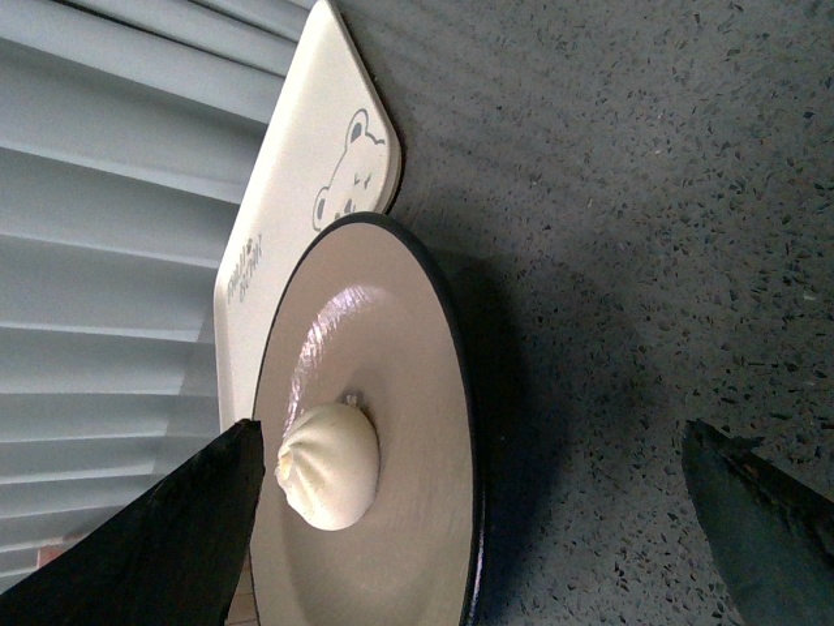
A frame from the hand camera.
1. Relative to the gripper, is the tan plate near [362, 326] on the left?
Yes
2. What forward advance puts the fingertips level with the tan plate?
0.145m
